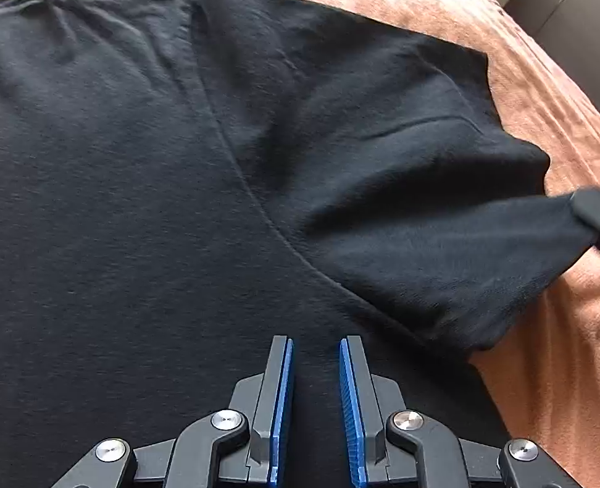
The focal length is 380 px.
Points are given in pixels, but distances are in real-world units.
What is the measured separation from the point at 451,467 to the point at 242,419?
0.045 metres

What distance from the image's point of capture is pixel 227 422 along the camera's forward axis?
2.98 inches

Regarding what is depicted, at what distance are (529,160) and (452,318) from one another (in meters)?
0.119

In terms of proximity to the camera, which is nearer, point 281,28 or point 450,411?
point 450,411

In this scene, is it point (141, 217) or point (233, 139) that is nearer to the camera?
point (141, 217)

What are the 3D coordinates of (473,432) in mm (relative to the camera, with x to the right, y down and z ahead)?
(65, 72, 121)

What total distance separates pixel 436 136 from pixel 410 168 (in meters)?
0.029

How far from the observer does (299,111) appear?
0.531 feet

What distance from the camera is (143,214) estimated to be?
0.413 ft

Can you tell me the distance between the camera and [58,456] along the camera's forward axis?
83 millimetres

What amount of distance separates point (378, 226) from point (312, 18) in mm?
126

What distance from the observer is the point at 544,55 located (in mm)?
407

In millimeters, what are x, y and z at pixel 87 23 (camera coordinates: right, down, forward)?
(-112, -116, 152)

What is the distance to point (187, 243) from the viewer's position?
0.126 metres

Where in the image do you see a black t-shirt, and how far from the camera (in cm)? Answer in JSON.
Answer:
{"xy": [76, 202], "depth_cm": 12.0}

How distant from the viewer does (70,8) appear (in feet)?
0.494

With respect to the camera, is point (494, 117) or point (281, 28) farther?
point (494, 117)

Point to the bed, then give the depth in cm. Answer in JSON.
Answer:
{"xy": [545, 79], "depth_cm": 26.0}

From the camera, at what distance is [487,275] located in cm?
12.4
